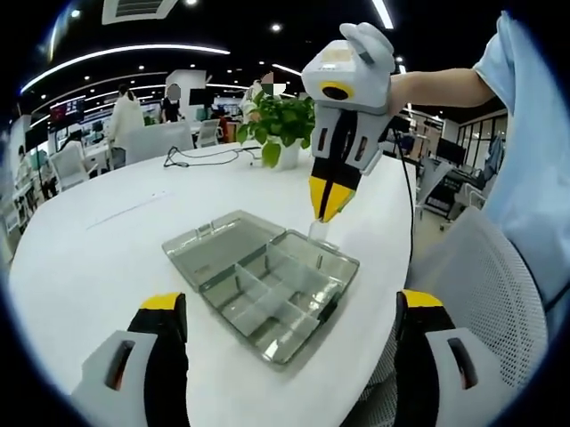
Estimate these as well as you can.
From the camera's viewpoint, the farther of the surface at (314, 324) and the leafy green plant at (277, 120) is the leafy green plant at (277, 120).
From the look of it, the surface at (223, 251) is 9.9 inches from the camera.
The distance from the surface at (368, 244) to the leafy green plant at (277, 120) is 20.0 inches.
Relative to the camera, the surface at (392, 83) sits at a depth of 5.9 inches.
From the look of it, the surface at (201, 78) is 158.2 inches from the camera.
